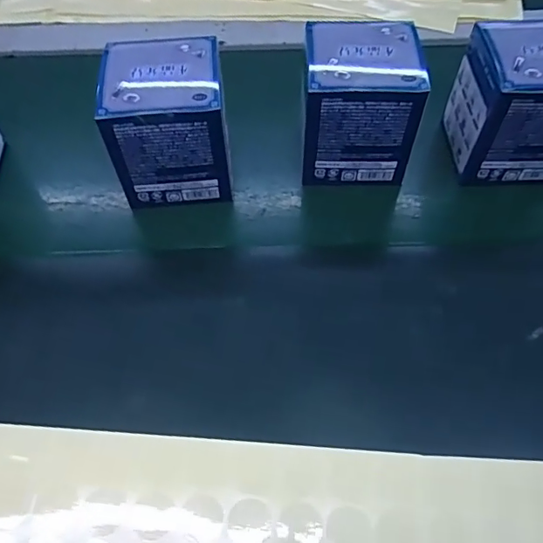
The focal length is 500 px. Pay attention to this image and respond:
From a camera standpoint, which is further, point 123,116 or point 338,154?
point 338,154

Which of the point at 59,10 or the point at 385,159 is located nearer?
the point at 385,159

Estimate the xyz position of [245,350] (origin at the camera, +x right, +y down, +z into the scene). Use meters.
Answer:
(-0.017, 0.052, 0.328)

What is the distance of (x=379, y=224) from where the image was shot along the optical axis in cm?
41.7

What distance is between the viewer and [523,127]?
1.154 ft

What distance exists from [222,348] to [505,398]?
0.591 ft

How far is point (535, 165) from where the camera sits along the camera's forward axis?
1.252ft

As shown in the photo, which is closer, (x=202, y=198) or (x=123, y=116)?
(x=123, y=116)

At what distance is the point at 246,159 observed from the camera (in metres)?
0.55

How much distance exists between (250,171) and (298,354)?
0.928 ft

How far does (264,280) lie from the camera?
1.182ft

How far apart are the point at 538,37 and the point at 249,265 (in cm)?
26.1

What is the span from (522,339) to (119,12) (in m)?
0.51

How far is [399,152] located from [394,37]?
0.264ft

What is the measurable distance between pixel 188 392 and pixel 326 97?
213 mm

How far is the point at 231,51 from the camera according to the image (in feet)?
1.63

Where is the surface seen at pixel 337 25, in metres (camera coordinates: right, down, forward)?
(0.048, -0.178, 0.360)

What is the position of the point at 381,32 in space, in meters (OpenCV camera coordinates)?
(0.080, -0.172, 0.357)

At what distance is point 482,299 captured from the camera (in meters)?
0.35

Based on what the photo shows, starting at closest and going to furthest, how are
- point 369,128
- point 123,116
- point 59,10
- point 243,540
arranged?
1. point 243,540
2. point 123,116
3. point 369,128
4. point 59,10

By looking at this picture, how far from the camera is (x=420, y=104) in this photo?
0.33 meters

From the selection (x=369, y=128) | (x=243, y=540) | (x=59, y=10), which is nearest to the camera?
(x=243, y=540)

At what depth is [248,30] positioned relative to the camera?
510 mm
